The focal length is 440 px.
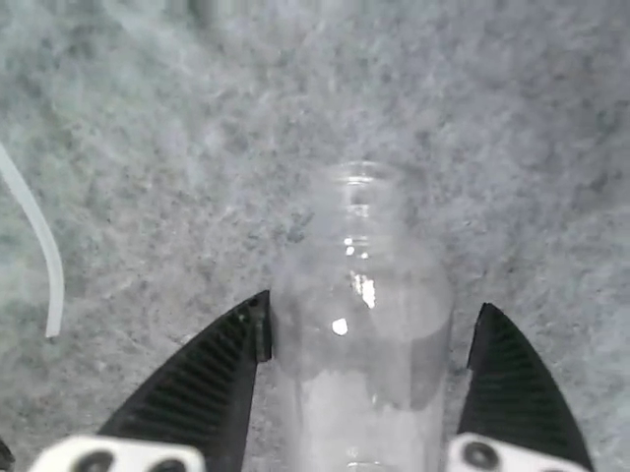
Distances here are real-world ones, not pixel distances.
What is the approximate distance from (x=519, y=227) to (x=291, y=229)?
0.063m

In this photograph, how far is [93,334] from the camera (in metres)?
0.126

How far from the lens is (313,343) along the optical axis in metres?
0.123

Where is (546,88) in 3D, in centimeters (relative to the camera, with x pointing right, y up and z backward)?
(5.5, 3.6, -11.0)

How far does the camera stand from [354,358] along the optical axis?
0.124m

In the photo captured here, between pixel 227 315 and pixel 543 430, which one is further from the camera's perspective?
pixel 227 315

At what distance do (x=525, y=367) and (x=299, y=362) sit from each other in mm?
58

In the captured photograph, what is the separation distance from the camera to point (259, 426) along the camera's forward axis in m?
0.138

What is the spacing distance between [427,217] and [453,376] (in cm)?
5.0

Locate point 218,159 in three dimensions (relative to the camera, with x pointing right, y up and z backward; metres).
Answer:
(-0.026, 0.019, -0.110)

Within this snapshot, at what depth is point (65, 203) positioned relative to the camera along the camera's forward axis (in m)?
0.111

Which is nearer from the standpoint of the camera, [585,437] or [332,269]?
[332,269]

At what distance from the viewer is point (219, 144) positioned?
108mm

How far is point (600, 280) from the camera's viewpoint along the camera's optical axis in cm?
13.2

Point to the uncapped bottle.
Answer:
(361, 384)

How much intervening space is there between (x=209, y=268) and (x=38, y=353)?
0.056 metres

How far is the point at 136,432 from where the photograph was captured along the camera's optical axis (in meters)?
0.079

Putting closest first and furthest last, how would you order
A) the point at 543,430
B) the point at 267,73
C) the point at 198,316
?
the point at 543,430
the point at 267,73
the point at 198,316
